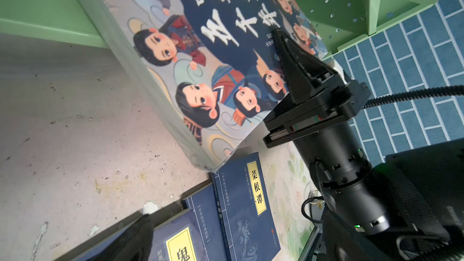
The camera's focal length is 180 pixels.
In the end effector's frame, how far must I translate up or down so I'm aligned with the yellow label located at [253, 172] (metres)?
0.162 metres down.
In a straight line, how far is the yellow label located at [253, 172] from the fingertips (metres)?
Approx. 0.268 metres.
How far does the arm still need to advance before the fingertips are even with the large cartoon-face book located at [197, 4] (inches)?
Approx. 3.5 inches.
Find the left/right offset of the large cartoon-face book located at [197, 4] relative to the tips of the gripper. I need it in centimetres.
2.7 centimetres to the left.
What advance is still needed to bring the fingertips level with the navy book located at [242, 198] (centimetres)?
Approx. 16.1 centimetres.
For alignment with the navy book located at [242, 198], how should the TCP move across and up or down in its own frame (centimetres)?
1.4 centimetres to the right, 17.2 centimetres down.
